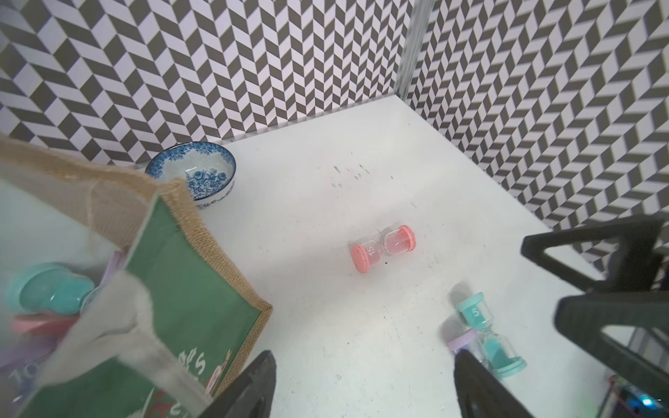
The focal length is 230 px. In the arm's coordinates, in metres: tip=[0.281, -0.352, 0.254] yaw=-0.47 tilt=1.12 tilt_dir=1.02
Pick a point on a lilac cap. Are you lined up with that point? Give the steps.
Lilac cap: at (468, 337)
Where the gripper would land if lowered straight down: (317, 388)
Error right in the image ≈ 0.195 m
Error up in the image ≈ 0.054 m
Image right, in the arm's axes = (cos(yaw), sin(yaw)) = (cos(-0.47), sin(-0.47)) = (0.892, -0.453)
Image up, in the arm's axes = (-sin(yaw), cos(yaw)) = (0.453, 0.892)
Move = error right · image right + error up · image up = 0.195 · (0.892, -0.453) + 0.054 · (0.453, 0.892) = (0.198, -0.040) m
New position = tip + move = (0.281, -0.352) + (0.198, -0.040) = (0.479, -0.392) m
Distance to move = √(0.198² + (-0.040)²) = 0.202 m
Lined up (within 0.02 m)? 0.202 ≥ 0.02, so no
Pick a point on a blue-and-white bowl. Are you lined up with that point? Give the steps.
Blue-and-white bowl: at (203, 163)
Where the gripper would land if lowered straight down: (317, 388)
Error right in the image ≈ -0.233 m
Error up in the image ≈ 0.312 m
Image right, in the arm's axes = (cos(yaw), sin(yaw)) = (cos(-0.47), sin(-0.47)) = (0.892, -0.453)
Image up, in the arm's axes = (-sin(yaw), cos(yaw)) = (0.453, 0.892)
Move = error right · image right + error up · image up = -0.233 · (0.892, -0.453) + 0.312 · (0.453, 0.892) = (-0.067, 0.384) m
New position = tip + move = (0.281, -0.352) + (-0.067, 0.384) = (0.214, 0.032) m
Distance to move = √((-0.067)² + 0.384²) = 0.390 m
Lined up (within 0.02 m)? 0.390 ≥ 0.02, so no
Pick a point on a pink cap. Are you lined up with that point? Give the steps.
Pink cap: at (361, 258)
Where the gripper would land if lowered straight down: (317, 388)
Error right in the image ≈ 0.054 m
Error up in the image ≈ 0.153 m
Image right, in the arm's axes = (cos(yaw), sin(yaw)) = (cos(-0.47), sin(-0.47)) = (0.892, -0.453)
Image up, in the arm's axes = (-sin(yaw), cos(yaw)) = (0.453, 0.892)
Move = error right · image right + error up · image up = 0.054 · (0.892, -0.453) + 0.153 · (0.453, 0.892) = (0.117, 0.112) m
New position = tip + move = (0.281, -0.352) + (0.117, 0.112) = (0.398, -0.240) m
Distance to move = √(0.117² + 0.112²) = 0.162 m
Lined up (within 0.02 m)? 0.162 ≥ 0.02, so no
